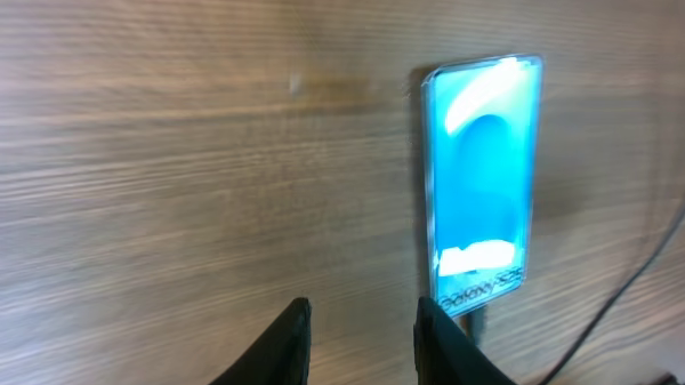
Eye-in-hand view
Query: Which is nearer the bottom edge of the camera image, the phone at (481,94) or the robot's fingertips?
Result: the robot's fingertips
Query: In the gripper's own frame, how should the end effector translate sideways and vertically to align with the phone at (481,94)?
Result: right: 2.3 inches, up: 1.3 inches
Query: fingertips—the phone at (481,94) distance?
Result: 5.2 inches
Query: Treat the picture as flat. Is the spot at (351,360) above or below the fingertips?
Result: below
